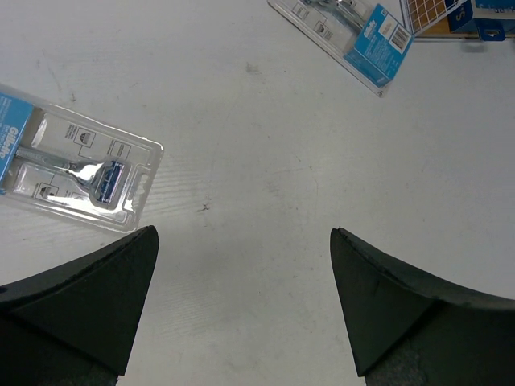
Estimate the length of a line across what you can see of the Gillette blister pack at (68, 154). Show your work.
Actual span ≈ 9.8 cm
Edge pixels: (48, 212), (83, 116)
Apparent span = √((83 − 48)² + (212 − 116)²) = 102 px
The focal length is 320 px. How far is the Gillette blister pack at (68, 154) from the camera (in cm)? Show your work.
Distance = focal length × actual span ÷ apparent span = 320 × 9.8 ÷ 102 = 30.7 cm
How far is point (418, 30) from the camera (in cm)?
43.2
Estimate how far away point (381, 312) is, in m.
0.09
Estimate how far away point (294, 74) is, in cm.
38.7
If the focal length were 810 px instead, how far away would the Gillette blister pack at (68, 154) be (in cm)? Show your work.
Distance = focal length × actual span ÷ apparent span = 810 × 9.8 ÷ 102 = 77.8 cm
